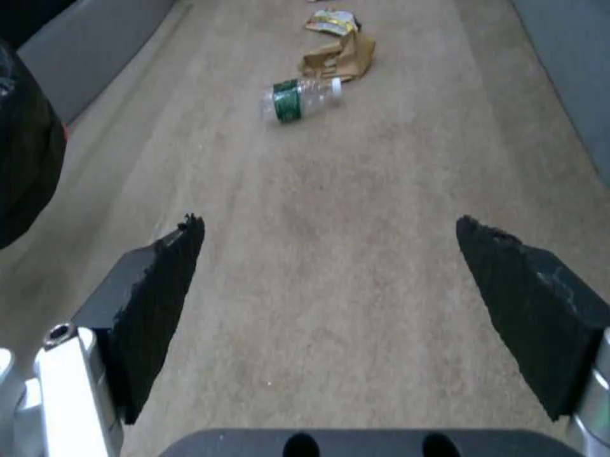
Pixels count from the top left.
> farther from camera: the surface at (42, 191) than the bottle near (300, 99)?
A. Yes
B. No
B
> farther from camera: the surface at (588, 339) than the surface at (405, 406)?
A. Yes
B. No
B
> farther from camera: the surface at (84, 233) than the surface at (576, 110)?
A. No
B. Yes
B
